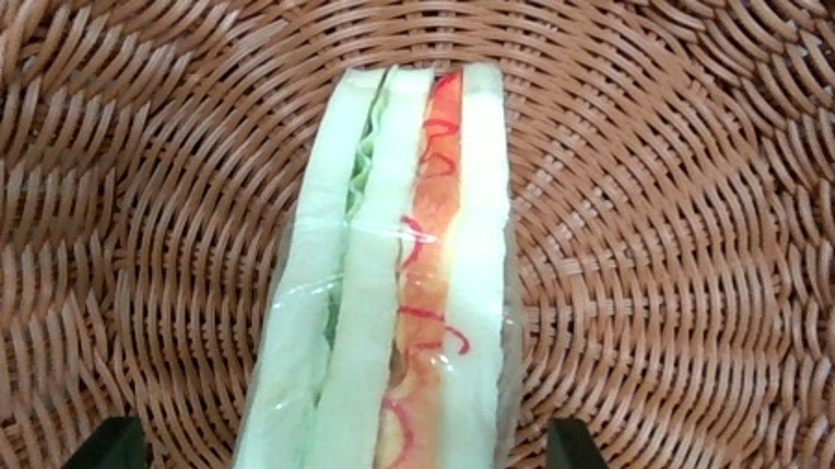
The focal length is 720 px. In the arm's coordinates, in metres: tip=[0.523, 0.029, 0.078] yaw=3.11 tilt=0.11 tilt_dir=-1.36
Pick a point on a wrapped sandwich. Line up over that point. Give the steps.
Wrapped sandwich: at (391, 360)
Going straight down, the gripper lands at: (351, 432)
Offset right in the image ≈ 0.009 m
Offset up in the image ≈ 0.021 m
Image right, in the arm's axes = (cos(yaw), sin(yaw)) = (cos(3.11), sin(3.11)) = (-1.000, 0.032)
Image up, in the arm's axes = (-sin(yaw), cos(yaw)) = (-0.032, -1.000)
Move = offset right × image right + offset up × image up = 0.009 × (-1.000, 0.032) + 0.021 × (-0.032, -1.000) = (-0.010, -0.021) m
Goal = tip + move = (0.523, 0.029) + (-0.010, -0.021) = (0.513, 0.008) m
Length of the move = √((-0.010)² + (-0.021)²) = 0.023 m
Lined up to begin with (within 0.02 m)? 0.023 ≥ 0.02, so no
